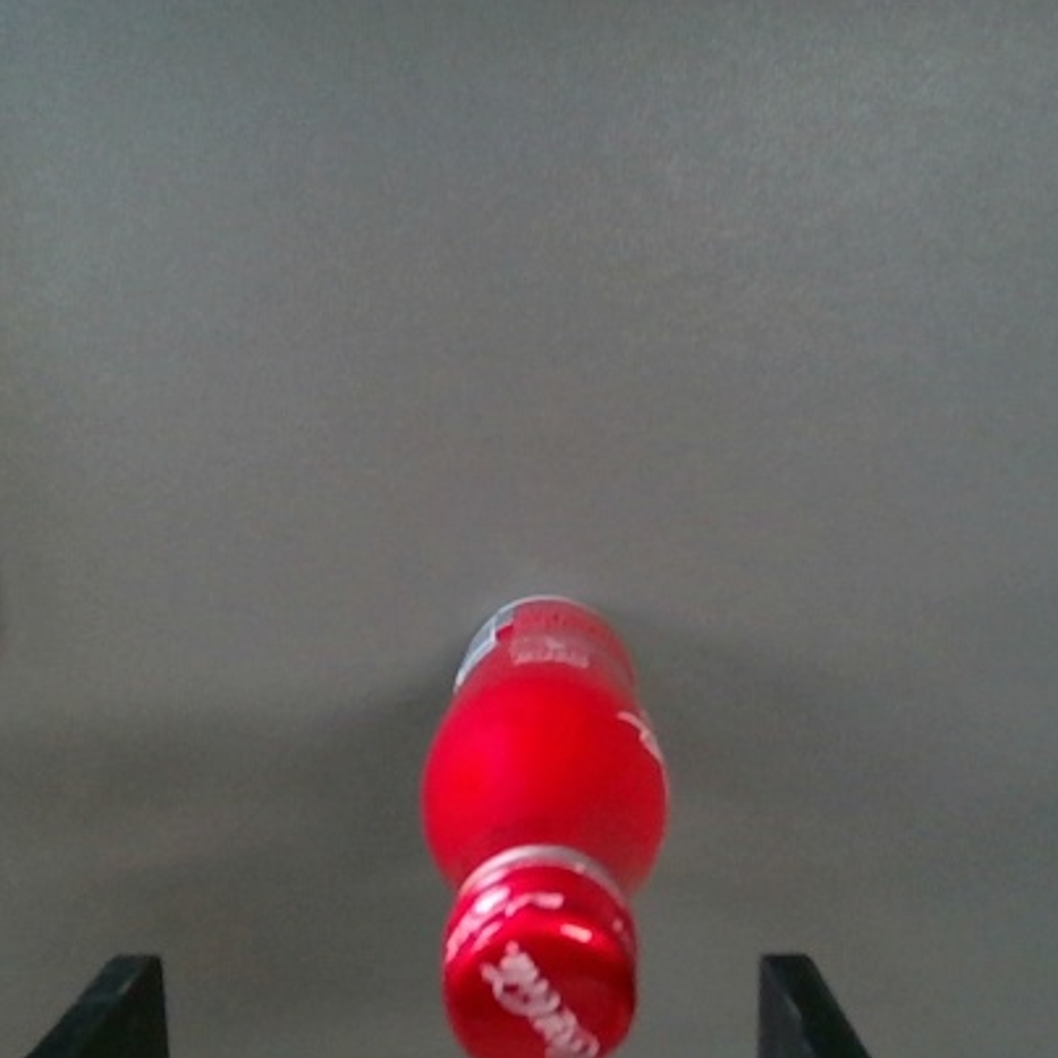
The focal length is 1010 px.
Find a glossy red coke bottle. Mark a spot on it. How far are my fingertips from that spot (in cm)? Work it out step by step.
Where the fingertips would meet: pixel (451, 974), depth ≈ 15.5 cm
Glossy red coke bottle: pixel (546, 776), depth ≈ 17.8 cm
Forward = object depth - fingertip depth = 17.8 - 15.5 = 2.3 cm
Right of the fingertips ≈ 1.5 cm
Down from the fingertips ≈ -2.7 cm
Total distance = sqrt(forward^2 + right^2 + down^2) = sqrt(2.3^2 + 1.5^2 + (-2.7)^2) = 3.9 cm
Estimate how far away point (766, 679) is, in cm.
31.5
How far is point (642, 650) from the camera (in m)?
0.313
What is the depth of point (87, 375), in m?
0.299
